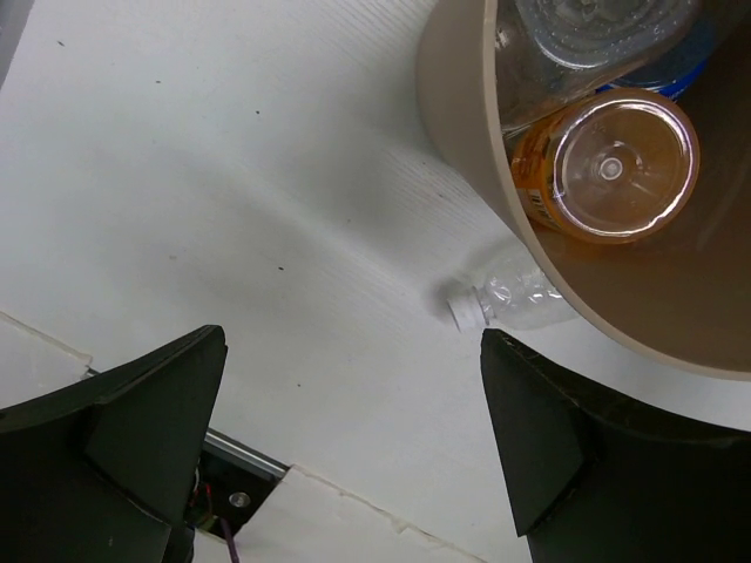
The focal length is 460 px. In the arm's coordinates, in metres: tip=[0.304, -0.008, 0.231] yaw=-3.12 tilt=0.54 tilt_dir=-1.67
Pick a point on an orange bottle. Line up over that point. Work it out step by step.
Orange bottle: at (603, 170)
Going straight down, the gripper lands at: (342, 209)
Offset right in the picture ≈ 0.111 m
Offset up in the picture ≈ 0.046 m
Picture right, in the arm's axes = (cos(yaw), sin(yaw)) = (cos(-3.12), sin(-3.12)) = (-1.000, -0.022)
Picture up, in the arm's axes = (-sin(yaw), cos(yaw)) = (0.022, -1.000)
Move = offset right * picture right + offset up * picture up = 0.111 * (-1.000, -0.022) + 0.046 * (0.022, -1.000) = (-0.110, -0.048) m
New position = tip + move = (0.304, -0.008) + (-0.110, -0.048) = (0.194, -0.056) m
Length of the move = sqrt((-0.110)^2 + (-0.048)^2) = 0.120 m
Lined up before moving (within 0.02 m)? 0.120 >= 0.02, so no
